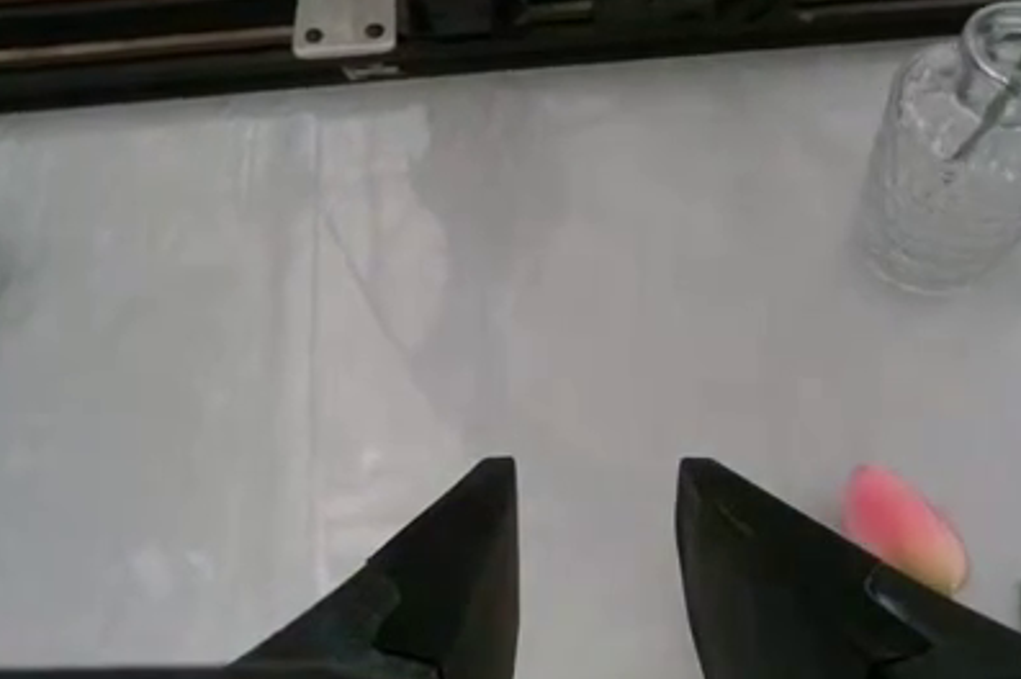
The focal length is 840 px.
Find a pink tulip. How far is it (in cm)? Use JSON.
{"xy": [898, 525], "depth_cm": 25.6}
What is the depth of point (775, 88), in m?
0.406
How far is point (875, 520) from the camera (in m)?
0.258
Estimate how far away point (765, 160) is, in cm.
38.2
